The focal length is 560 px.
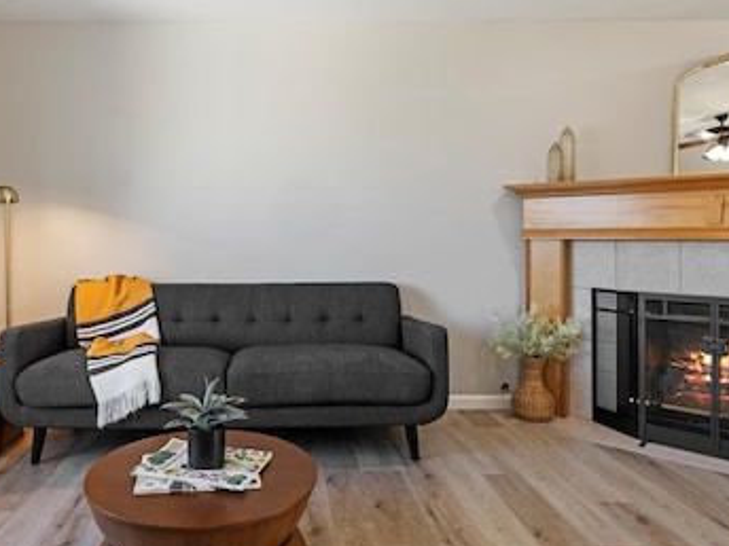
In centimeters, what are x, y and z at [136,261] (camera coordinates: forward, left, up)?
(334, 146, 7)

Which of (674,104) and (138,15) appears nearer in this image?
(138,15)

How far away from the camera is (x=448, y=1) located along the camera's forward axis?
3.34 meters

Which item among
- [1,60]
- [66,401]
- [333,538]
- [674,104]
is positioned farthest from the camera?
[674,104]

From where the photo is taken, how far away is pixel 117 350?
2632 mm

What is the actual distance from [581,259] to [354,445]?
1.77m

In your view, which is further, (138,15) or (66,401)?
(138,15)

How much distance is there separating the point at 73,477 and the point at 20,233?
5.44 feet

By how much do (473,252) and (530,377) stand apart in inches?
32.3

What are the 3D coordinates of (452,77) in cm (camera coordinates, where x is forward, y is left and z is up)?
(361, -53, 125)

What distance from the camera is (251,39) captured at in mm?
3382

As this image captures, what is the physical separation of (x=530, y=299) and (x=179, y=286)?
2173 mm

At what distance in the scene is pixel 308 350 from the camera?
2.86 m

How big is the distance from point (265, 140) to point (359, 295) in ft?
3.73

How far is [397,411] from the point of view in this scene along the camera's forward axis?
9.02 ft

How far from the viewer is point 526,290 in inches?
147

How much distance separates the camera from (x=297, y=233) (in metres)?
3.51

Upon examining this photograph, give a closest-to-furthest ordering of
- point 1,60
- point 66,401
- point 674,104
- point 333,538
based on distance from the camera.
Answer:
point 333,538 → point 66,401 → point 1,60 → point 674,104

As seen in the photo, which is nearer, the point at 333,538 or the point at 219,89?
the point at 333,538

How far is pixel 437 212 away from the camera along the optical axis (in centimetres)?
364

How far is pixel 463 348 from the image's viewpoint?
146 inches

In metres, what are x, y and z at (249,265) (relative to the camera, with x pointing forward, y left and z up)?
(3.48, 0.76, 0.05)

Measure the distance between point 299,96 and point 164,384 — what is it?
1.96 metres
